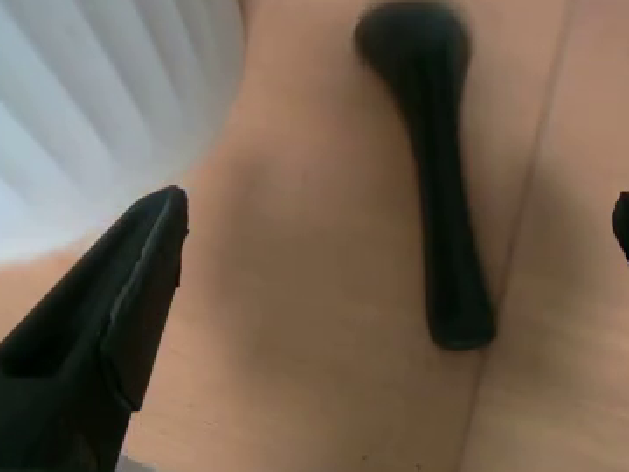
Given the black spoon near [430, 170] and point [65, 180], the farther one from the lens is the black spoon near [430, 170].
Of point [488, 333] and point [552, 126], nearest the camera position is point [488, 333].
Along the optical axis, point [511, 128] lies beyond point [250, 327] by 37mm.
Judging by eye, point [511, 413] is 198mm from the camera.
